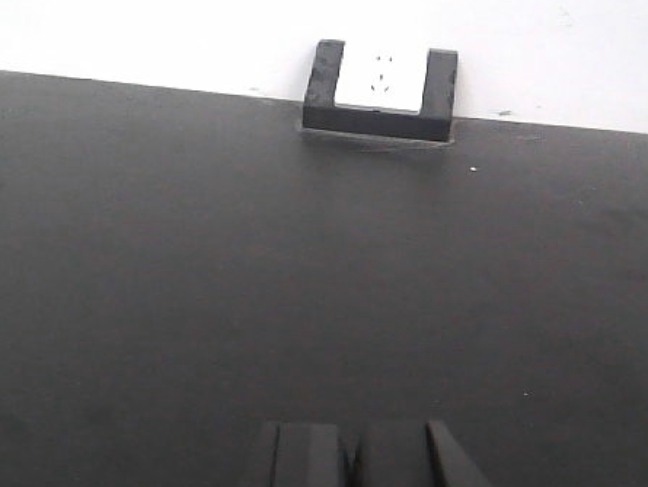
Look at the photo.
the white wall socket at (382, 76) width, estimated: 3 in
